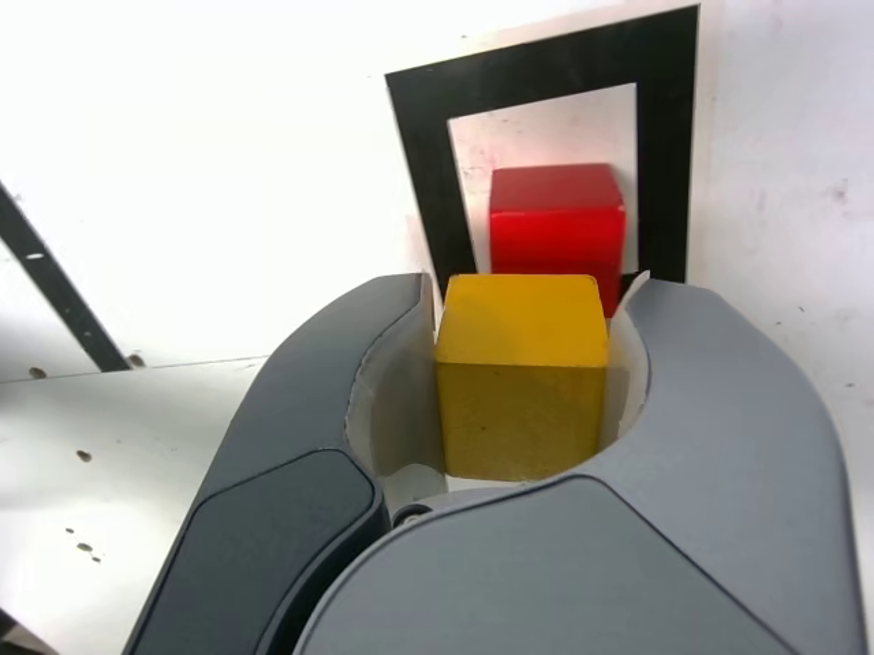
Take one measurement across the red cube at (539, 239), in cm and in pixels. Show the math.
Real size ≈ 4.0 cm
Edges: (489, 239), (624, 239)
Size in the image = 624 - 489 = 135 px
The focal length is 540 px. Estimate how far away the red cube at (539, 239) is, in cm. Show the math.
Depth = focal length × real size / size in the image = 540 × 4.0 / 135 = 16.0 cm
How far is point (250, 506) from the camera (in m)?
0.069
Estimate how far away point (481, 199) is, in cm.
19.9
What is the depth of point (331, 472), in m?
0.072
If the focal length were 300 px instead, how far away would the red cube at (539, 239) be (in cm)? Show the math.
Depth = focal length × real size / size in the image = 300 × 4.0 / 135 = 8.9 cm
